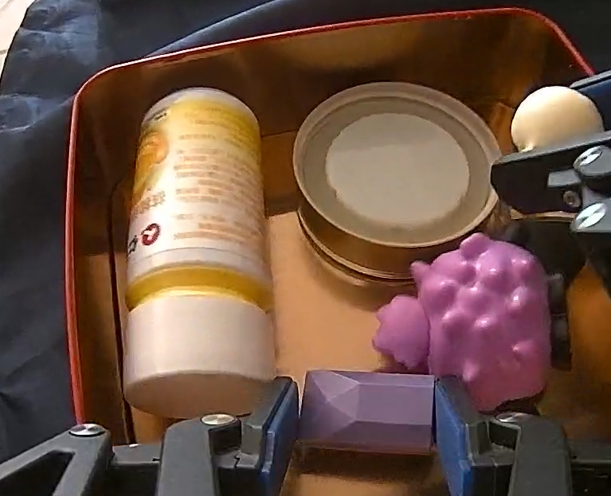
(1) For my depth test, please say which of the round lidded tin @ x=398, y=172 and the purple bumpy toy @ x=478, y=327 is the farther object.
Solution: The round lidded tin, I'd say.
(2) I'd like to know the distance between the red tin box @ x=76, y=163 and the spot @ x=554, y=115. I need it in cm. No need to be exact.
Solution: It comes to 15 cm.
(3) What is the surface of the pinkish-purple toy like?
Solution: It is covered in rounded, shiny bumps.
(4) How far is the spot @ x=32, y=249 from the purple bumpy toy @ x=478, y=327 (cm)? No need to be exact.
Solution: It comes to 18 cm.
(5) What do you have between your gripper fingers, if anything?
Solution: I have a purple faceted block between my gripper fingers.
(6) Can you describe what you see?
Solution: I see a red-rimmed tin with a gold-coloured inside, holding a white and yellow bottle, a round metal lid or tin, and a bumpy pinkish-purple toy, while my gripper is around a purple faceted block and another dark gripper-like part is near a round cream object on the right.
